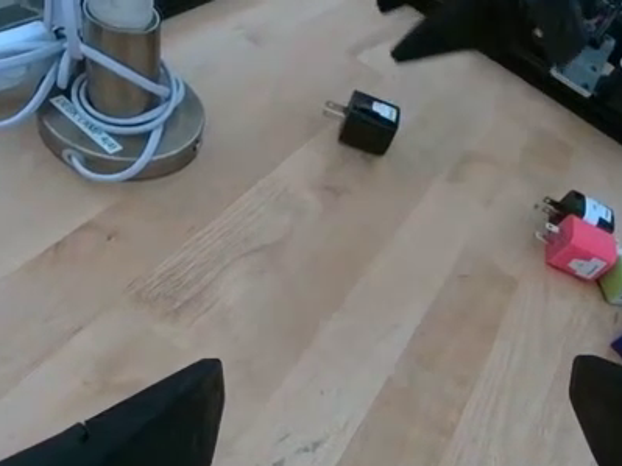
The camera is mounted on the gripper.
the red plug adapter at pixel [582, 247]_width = 38 millimeters.
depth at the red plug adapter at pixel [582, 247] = 370 millimeters.
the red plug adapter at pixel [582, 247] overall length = 55 millimeters.
